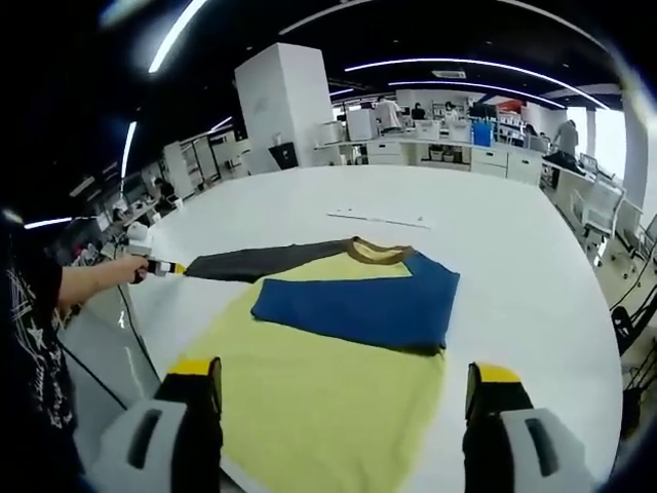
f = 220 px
Q1. How far back from the spot at pixel [459, 331] is the spot at pixel [267, 122] along the optical axis in m?
A1. 2.190 m

Q2. The spot at pixel [393, 337] is how far from the camera in m?
A2. 0.260 m

Q3. Give the depth of the spot at pixel [194, 345] relative to the camera. (Unit: m)
A3. 0.292 m

Q4. Is the spot at pixel [209, 415] located more distant from the camera compared to the spot at pixel [274, 149]? Write 1 for yes and 0 for no.
A4. 0

Q5. What's the length of the vector from the spot at pixel [393, 337] to the spot at pixel [209, 415] in m?
A5. 0.237 m

Q6. Distance of the spot at pixel [275, 370] from camera < 0.3 m? Write 1 for yes and 0 for no.
A6. 1

Q7. Give an estimate of the distance between the spot at pixel [194, 345] and the spot at pixel [267, 122]. (Unit: m)
A7. 3.095 m

Q8. how far is the spot at pixel [275, 370] from the spot at pixel [274, 149] in real life
(Unit: m)
A8. 2.754 m

